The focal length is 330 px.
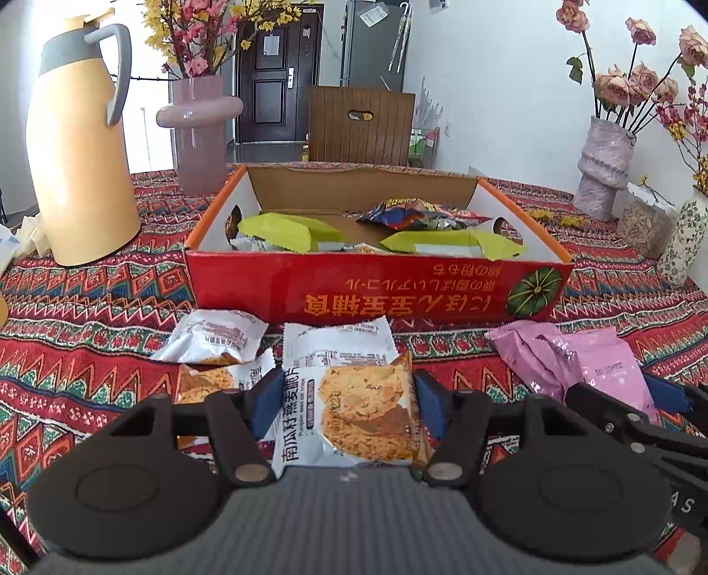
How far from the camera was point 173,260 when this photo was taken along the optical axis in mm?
319

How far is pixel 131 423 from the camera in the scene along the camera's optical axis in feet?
0.234

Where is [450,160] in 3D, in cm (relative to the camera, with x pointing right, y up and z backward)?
(58.4, 78.2, -174.9)

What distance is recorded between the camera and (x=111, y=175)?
0.963 feet

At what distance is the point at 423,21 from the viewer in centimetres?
188.2

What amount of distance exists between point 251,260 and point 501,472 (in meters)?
0.197

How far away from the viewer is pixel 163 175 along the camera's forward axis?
0.590 m

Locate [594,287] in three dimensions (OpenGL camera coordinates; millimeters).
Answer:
(323, 10, -348)

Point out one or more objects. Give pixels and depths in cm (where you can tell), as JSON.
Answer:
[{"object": "white oat-cookie packet", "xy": [354, 418], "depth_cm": 11.9}, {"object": "wooden chair", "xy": [361, 128], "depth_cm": 110.8}, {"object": "yellow thermos jug", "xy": [75, 151]}, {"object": "pink vase", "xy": [199, 133], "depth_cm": 43.7}, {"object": "open red cardboard box", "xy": [381, 290], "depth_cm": 24.1}, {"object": "clear container", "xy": [646, 226]}]

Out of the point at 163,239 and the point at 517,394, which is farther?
the point at 163,239

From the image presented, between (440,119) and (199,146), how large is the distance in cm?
183.6

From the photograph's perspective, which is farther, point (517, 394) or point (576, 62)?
point (576, 62)

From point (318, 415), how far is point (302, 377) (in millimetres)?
20

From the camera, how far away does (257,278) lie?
22.6cm

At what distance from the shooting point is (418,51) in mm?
2072

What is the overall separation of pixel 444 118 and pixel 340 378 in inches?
81.72

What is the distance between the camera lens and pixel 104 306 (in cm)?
24.6

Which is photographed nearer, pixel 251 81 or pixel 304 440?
pixel 304 440
